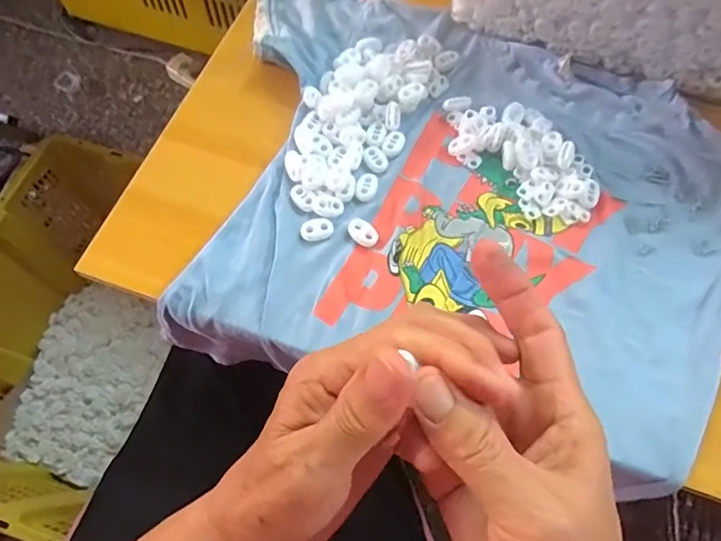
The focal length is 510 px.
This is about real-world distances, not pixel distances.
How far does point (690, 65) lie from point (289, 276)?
0.34 metres

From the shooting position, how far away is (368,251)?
0.35 m

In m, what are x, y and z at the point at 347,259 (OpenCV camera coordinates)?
(-0.009, -0.007, 0.348)

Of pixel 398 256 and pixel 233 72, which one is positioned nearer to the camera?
pixel 398 256

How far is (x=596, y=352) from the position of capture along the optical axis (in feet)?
1.07

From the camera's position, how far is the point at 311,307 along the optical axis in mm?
333

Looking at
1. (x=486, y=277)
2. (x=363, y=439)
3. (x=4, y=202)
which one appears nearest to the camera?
(x=363, y=439)

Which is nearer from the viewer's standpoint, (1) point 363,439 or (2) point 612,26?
(1) point 363,439

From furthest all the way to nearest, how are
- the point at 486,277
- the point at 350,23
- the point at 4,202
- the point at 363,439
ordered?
the point at 4,202 > the point at 350,23 > the point at 486,277 > the point at 363,439

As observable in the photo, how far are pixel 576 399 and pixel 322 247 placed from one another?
0.20m

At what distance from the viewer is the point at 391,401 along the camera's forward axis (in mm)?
175

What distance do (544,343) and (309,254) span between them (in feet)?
0.59

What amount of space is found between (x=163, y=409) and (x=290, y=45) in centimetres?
32.9

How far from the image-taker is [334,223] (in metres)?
0.36

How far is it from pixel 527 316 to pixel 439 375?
0.174 ft

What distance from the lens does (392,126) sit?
39.1 cm

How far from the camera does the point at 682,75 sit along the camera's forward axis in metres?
0.40

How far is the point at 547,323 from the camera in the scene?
0.21 m

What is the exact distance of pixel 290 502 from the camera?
0.631 ft

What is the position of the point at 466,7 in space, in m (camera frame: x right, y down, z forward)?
(0.088, -0.217, 0.419)

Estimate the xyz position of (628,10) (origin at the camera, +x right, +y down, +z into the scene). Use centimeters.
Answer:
(19.6, -19.0, 37.0)

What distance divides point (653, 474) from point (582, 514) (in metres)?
0.16

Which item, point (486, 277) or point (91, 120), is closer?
point (486, 277)
